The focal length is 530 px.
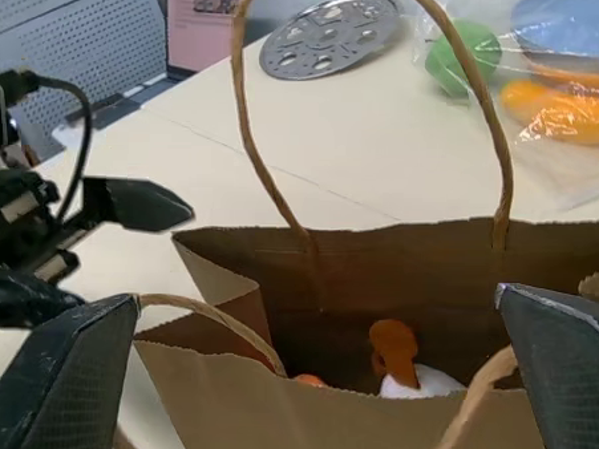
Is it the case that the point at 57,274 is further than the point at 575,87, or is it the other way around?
the point at 575,87

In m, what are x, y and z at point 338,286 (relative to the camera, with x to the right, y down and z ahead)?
(0.018, 0.030, 0.249)

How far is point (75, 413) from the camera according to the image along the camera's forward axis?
6.9cm

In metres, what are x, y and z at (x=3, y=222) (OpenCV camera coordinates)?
(-0.143, -0.001, 0.245)

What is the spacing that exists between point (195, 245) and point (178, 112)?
0.554 m

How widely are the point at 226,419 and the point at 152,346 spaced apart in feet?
0.126

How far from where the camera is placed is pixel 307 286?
0.250 m

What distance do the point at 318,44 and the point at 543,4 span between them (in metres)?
0.302

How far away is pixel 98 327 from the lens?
81 millimetres

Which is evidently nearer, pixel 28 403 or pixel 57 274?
pixel 28 403

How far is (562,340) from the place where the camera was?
0.083 metres

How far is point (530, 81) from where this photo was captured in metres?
0.479

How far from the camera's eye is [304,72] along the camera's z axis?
0.696 m

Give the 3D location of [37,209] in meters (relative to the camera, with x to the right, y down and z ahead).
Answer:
(-0.134, -0.008, 0.261)

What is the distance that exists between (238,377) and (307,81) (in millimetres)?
589

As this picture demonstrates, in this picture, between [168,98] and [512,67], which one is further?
[168,98]

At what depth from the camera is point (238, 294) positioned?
20.9cm

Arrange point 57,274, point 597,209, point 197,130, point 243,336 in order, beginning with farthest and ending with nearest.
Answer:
1. point 197,130
2. point 597,209
3. point 57,274
4. point 243,336

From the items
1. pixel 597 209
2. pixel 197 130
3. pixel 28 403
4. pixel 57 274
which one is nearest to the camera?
pixel 28 403

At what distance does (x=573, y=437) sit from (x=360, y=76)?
0.634 m

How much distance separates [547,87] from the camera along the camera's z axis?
0.467 m

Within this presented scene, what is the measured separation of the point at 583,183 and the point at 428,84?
0.243 metres

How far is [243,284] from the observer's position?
20.7 centimetres
